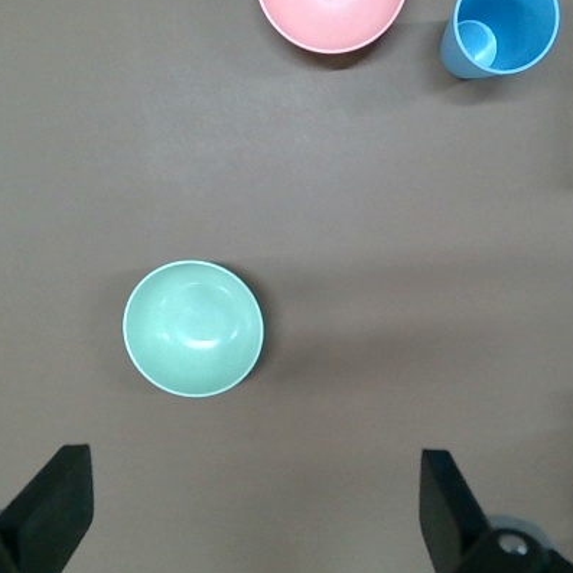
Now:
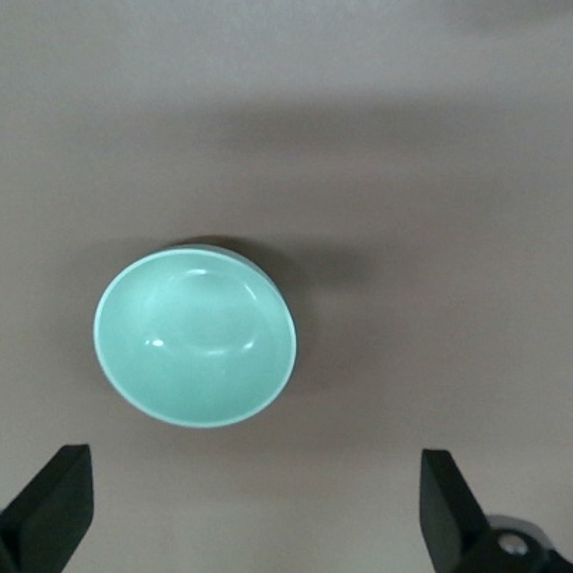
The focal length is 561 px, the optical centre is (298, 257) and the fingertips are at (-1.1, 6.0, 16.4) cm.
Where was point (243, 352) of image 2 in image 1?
[227, 340]
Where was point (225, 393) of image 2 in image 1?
[216, 370]
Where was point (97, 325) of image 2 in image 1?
[125, 322]
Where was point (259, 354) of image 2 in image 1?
[239, 340]
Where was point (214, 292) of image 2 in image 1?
[207, 297]
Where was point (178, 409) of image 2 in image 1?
[183, 384]
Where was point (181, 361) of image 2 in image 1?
[184, 349]
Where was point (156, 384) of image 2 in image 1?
[167, 367]
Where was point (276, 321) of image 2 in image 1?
[250, 314]
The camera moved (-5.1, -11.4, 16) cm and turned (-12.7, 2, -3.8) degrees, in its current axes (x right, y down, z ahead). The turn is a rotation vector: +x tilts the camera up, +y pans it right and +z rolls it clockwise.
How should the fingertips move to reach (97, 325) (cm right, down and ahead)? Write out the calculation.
In image 1: (125, 322)
Lens distortion: small
Corrected for the turn = (125, 322) rotated by (12.7, -2, 3.8) degrees = (103, 185)
Parallax in y = 185 - 325 = -140 px
Pixels from centre = 185 - 257 = -72 px
Depth = (focal length · move down - pixels from centre · move ahead) / parallax = (561 · (-11.4) - (-72) · 16) / (-140) = (-6395.4 - (-1152)) / (-140) = -5243.4 / (-140) = 37.5 cm
Right of the camera = (x - centre x) · depth / focal length = (97 - 298) · 37.5 / 561 = -13.4 cm
Down from the camera = (y - centre y) · depth / focal length = (325 - 257) · 37.5 / 561 = 4.5 cm
Offset = (right, down, depth) - fingertips = (-13.4, 4.5, 37.5) - (-1.1, 6.0, 16.4) = (-12.3, -1.5, 21.1) cm
Between the fingers? no
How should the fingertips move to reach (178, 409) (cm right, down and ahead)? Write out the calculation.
In image 1: (183, 384)
Lens distortion: small
Corrected for the turn = (183, 384) rotated by (12.7, -2, 3.8) degrees = (161, 250)
Parallax in y = 250 - 409 = -159 px
Pixels from centre = 250 - 257 = -7 px
Depth = (focal length · move down - pixels from centre · move ahead) / parallax = (561 · (-11.4) - (-7) · 16) / (-159) = (-6395.4 - (-112)) / (-159) = -6283.4 / (-159) = 39.5 cm
Right of the camera = (x - centre x) · depth / focal length = (178 - 298) · 39.5 / 561 = -8.4 cm
Down from the camera = (y - centre y) · depth / focal length = (409 - 257) · 39.5 / 561 = 10.7 cm
Offset = (right, down, depth) - fingertips = (-8.4, 10.7, 39.5) - (-1.1, 6.0, 16.4) = (-7.3, 4.7, 23.1) cm
Between the fingers? no
